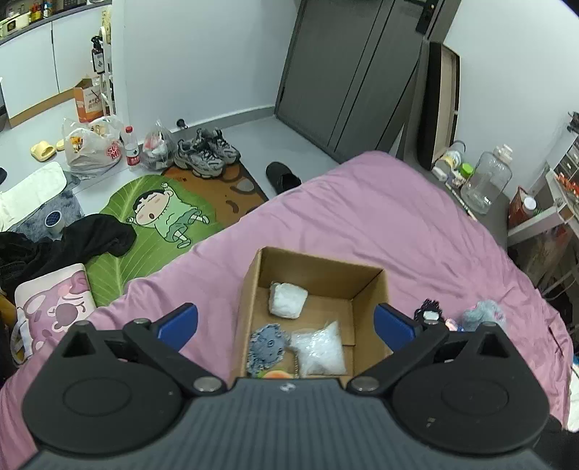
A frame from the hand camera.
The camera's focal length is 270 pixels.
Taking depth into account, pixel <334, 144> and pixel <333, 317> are 122 cm apart.
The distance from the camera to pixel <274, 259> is 31 cm.
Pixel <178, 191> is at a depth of 103 cm.
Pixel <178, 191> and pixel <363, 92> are 96 cm apart.
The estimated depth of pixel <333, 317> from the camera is 35 cm.
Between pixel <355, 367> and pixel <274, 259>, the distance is 17 cm.
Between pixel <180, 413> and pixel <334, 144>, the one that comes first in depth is pixel <180, 413>.
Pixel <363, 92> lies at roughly 111 cm from the camera.
